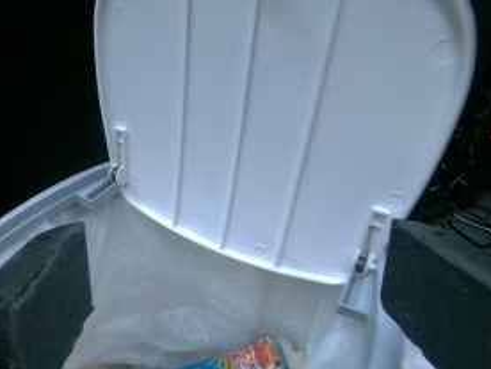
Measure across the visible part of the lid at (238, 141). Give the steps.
Real size ~ 16.9 cm
Endpoints: (109, 141), (447, 141)
Size in pixels = 447 - 109 = 338 px
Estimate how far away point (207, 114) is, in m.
0.193
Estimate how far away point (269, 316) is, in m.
0.275
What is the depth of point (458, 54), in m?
0.130
